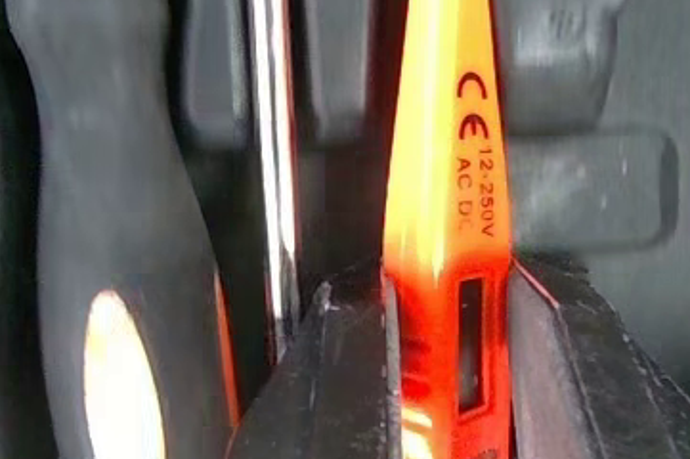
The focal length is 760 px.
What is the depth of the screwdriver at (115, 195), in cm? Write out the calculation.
Real size ~ 1.7 cm
Opposite edges: (38, 206), (189, 186)
Size in the image = sqrt((189 - 38)**2 + (206 - 186)**2) = 152 px
Depth = focal length * real size / size in the image = 760 * 1.7 / 152 = 8.5 cm
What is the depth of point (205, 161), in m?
0.09
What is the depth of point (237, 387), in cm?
9.7
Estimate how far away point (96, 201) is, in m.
0.09
